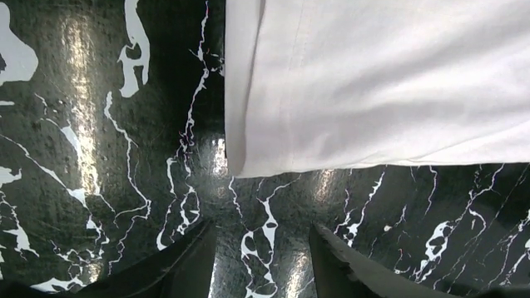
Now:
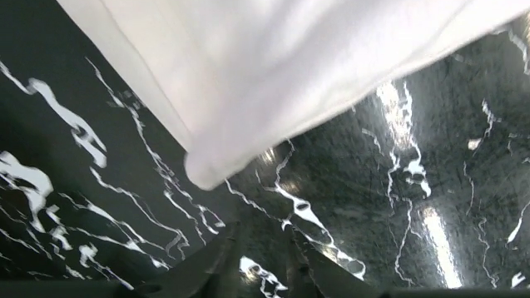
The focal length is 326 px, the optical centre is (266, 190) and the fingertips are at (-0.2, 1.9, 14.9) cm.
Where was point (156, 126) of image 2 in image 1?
[214, 95]
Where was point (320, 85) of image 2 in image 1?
[375, 148]
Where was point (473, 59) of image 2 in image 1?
[416, 178]
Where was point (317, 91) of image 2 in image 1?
[371, 150]
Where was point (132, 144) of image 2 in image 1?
[178, 96]
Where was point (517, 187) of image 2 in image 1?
[387, 264]
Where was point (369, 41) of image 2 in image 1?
[411, 139]
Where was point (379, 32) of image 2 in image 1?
[417, 137]
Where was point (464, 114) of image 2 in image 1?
[394, 208]
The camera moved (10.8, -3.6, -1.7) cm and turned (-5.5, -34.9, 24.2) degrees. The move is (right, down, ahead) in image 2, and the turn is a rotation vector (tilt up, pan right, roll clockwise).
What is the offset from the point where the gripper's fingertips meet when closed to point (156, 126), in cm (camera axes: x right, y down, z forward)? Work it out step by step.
Same point in image 1: (214, 95)
Lens distortion: small
With the camera's turn undone = (214, 95) rotated by (5.5, 34.9, -24.2) degrees = (371, 42)
Shift in x = 371 - 156 = 215 px
Pixels from centre = 371 - 266 = 105 px
Depth = (focal length * move right - pixels from centre * move ahead) / shift = (326 * 10.8 - 105 * (-1.7)) / 215 = (3520.8 - (-178.5)) / 215 = 3699.3 / 215 = 17.2 cm
Right of the camera = (x - centre x) * depth / focal length = (156 - 266) * 17.2 / 326 = -5.8 cm
Down from the camera = (y - centre y) * depth / focal length = (126 - 190) * 17.2 / 326 = -3.4 cm
Offset = (right, down, depth) - fingertips = (-5.8, -3.4, 17.2) - (-0.2, 1.9, 14.9) = (-5.6, -5.3, 2.3) cm
Between the fingers? no
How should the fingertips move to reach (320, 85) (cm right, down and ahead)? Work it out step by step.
Same point in image 1: (375, 148)
Lens distortion: small
With the camera's turn undone = (375, 148) rotated by (5.5, 34.9, -24.2) degrees = (642, -41)
Shift in x = 642 - 320 = 322 px
Pixels from centre = 642 - 266 = 376 px
Depth = (focal length * move right - pixels from centre * move ahead) / shift = (326 * 10.8 - 376 * (-1.7)) / 322 = (3520.8 - (-639.2)) / 322 = 4160 / 322 = 12.9 cm
Right of the camera = (x - centre x) * depth / focal length = (320 - 266) * 12.9 / 326 = 2.1 cm
Down from the camera = (y - centre y) * depth / focal length = (85 - 190) * 12.9 / 326 = -4.2 cm
Offset = (right, down, depth) - fingertips = (2.1, -4.2, 12.9) - (-0.2, 1.9, 14.9) = (2.3, -6.1, -2.0) cm
Between the fingers? no
